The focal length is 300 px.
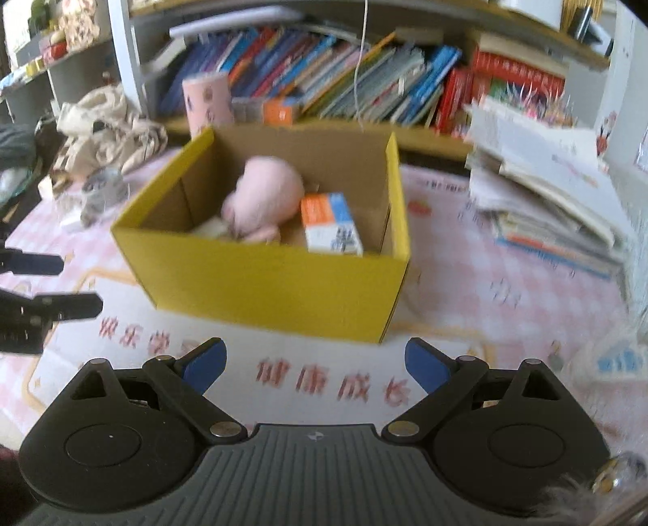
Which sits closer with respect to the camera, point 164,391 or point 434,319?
point 164,391

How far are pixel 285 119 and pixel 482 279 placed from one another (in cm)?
44.0

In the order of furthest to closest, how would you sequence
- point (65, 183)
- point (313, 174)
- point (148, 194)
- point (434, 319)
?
1. point (65, 183)
2. point (313, 174)
3. point (434, 319)
4. point (148, 194)

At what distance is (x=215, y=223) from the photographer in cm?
33.3

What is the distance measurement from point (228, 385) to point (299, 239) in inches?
7.63

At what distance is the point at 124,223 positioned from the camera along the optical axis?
0.751ft

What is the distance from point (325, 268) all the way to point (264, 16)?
0.44 metres

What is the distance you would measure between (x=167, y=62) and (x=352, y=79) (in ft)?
1.27

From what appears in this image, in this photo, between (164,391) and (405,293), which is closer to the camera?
(164,391)

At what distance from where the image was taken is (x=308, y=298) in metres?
0.24

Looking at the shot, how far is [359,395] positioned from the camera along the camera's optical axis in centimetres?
24.7

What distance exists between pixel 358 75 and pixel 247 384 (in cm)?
53.9

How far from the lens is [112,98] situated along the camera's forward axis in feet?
1.60

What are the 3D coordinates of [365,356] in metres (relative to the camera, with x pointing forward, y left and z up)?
(0.272, -0.049, -0.081)

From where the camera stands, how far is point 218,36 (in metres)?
0.46

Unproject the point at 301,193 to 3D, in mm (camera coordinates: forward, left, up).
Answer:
(359, 14, 92)

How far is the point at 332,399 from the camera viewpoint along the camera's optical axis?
0.24 meters

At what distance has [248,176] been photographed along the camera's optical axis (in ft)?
1.14

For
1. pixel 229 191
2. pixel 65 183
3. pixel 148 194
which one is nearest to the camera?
pixel 148 194

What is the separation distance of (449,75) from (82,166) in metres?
0.75

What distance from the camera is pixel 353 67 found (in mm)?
464

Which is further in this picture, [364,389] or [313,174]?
[313,174]

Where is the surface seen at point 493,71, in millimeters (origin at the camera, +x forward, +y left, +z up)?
(404, -342, 376)
